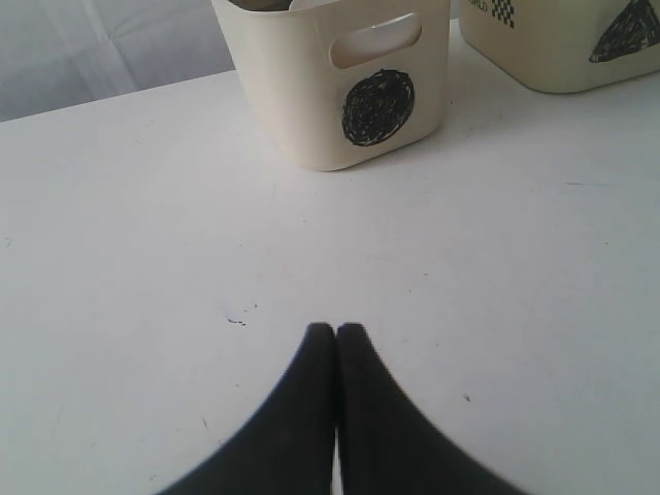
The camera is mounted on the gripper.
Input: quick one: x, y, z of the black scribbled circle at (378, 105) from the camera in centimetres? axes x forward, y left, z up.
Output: (43.0, -4.3, 10.1)
